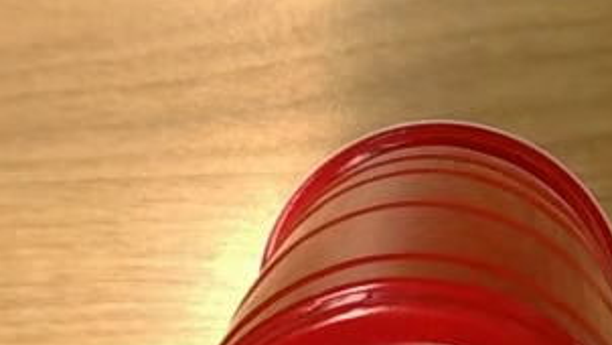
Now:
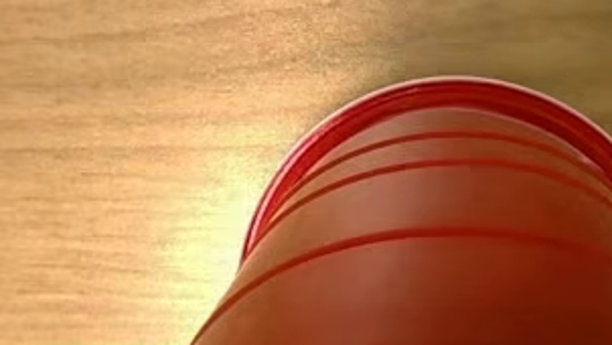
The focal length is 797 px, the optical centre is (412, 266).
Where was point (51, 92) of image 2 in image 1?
[114, 131]
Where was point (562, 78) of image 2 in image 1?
[542, 108]
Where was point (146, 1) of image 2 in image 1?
[195, 53]
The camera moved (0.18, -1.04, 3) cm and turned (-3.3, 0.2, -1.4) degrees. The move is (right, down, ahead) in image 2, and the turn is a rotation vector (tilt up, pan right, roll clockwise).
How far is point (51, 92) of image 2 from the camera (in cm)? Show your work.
In image 1: (114, 131)
Lens distortion: small
Without the rotation = (114, 131) rotated by (3.3, -0.2, 1.4) degrees = (111, 76)
Parallax in x = 111 - 51 = 60 px
Pixels from centre = 111 - 412 = -301 px
Depth = (focal length × move right - pixels from centre × move ahead) / parallax = (797 × 0.18 - (-301) × 3) / 60 = (143.46 - (-903)) / 60 = 1046.46 / 60 = 17.4 cm
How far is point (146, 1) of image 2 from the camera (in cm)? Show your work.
In image 1: (195, 53)
Lens distortion: small
Without the rotation = (195, 53) rotated by (3.3, -0.2, 1.4) degrees = (194, -3)
Parallax in x = 194 - 146 = 48 px
Pixels from centre = 194 - 412 = -218 px
Depth = (focal length × move right - pixels from centre × move ahead) / parallax = (797 × 0.18 - (-218) × 3) / 48 = (143.46 - (-654)) / 48 = 797.46 / 48 = 16.6 cm
